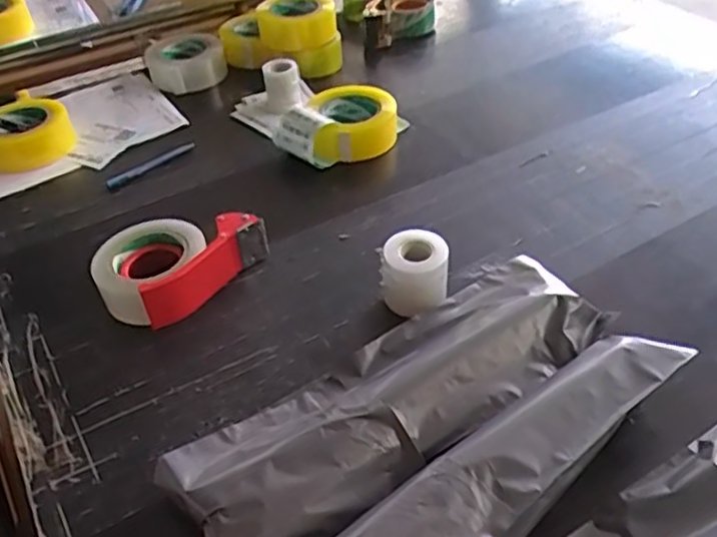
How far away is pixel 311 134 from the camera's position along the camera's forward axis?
2.843 ft

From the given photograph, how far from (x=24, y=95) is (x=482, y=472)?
3.253 feet

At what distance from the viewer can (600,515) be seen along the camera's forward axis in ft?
1.635

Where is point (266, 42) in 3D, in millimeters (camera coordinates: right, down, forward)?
(-148, -364, 1086)

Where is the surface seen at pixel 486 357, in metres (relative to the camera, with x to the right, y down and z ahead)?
(0.111, 0.077, 0.588)

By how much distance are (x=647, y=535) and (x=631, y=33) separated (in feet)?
3.010

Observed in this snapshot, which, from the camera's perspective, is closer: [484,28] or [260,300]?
[260,300]

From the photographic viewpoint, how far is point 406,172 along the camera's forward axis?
91.4cm

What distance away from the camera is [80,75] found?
3.731ft

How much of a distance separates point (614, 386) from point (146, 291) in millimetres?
433

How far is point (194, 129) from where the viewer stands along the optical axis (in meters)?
0.990

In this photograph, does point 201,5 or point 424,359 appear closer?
point 424,359

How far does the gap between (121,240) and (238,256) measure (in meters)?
0.125

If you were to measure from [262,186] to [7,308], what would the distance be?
342 millimetres

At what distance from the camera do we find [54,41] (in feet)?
3.486

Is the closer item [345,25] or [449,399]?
[449,399]

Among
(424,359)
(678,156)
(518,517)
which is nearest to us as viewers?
(518,517)

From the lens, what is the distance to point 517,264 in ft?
2.259

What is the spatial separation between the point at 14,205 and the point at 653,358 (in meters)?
0.772

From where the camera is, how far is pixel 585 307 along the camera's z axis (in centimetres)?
63.1

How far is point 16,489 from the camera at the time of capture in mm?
1100

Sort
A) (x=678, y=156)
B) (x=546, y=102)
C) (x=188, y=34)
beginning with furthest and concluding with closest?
1. (x=188, y=34)
2. (x=546, y=102)
3. (x=678, y=156)

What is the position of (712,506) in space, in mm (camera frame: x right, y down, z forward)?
(253, 170, 481)
